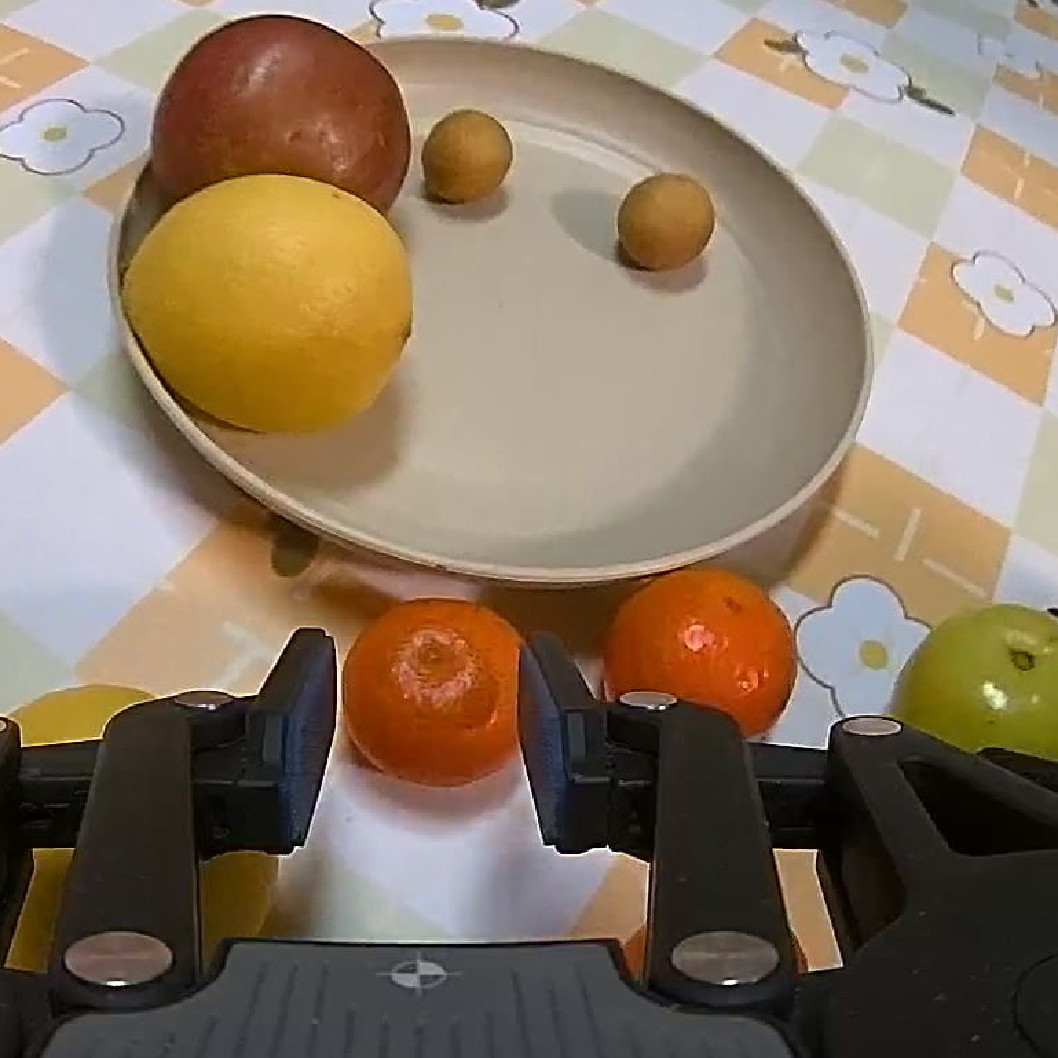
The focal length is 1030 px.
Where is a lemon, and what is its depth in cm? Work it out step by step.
Position in the image: (270, 293)
Endpoints: (123, 303), (410, 303)
Size in the image = 410 - 123 = 287 px
Physical size ~ 6.1 cm
Depth = focal length * physical size / size in the image = 1030 * 6.1 / 287 = 21.9 cm
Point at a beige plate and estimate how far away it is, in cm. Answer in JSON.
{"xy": [575, 417], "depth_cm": 25.2}
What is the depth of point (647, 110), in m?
0.311
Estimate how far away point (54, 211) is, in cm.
28.4
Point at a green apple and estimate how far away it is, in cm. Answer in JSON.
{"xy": [995, 677], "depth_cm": 17.3}
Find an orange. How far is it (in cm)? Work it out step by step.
Position in the image: (429, 677)
Endpoints: (425, 783), (433, 599)
Size in the image = sqrt((433 - 425)**2 + (783 - 599)**2) = 184 px
Physical size ~ 3.4 cm
Depth = focal length * physical size / size in the image = 1030 * 3.4 / 184 = 19.0 cm
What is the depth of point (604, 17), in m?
0.397
